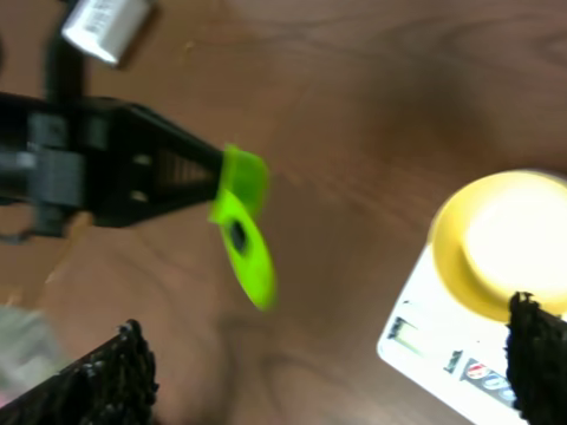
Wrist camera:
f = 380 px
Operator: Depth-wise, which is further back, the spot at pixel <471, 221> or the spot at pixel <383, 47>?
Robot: the spot at pixel <383, 47>
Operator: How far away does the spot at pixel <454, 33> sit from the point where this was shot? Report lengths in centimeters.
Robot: 46.6 centimetres
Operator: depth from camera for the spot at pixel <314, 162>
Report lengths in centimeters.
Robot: 52.5 centimetres
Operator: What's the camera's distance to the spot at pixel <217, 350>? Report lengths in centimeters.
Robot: 50.7 centimetres
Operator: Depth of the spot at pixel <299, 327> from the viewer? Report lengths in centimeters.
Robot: 44.7 centimetres
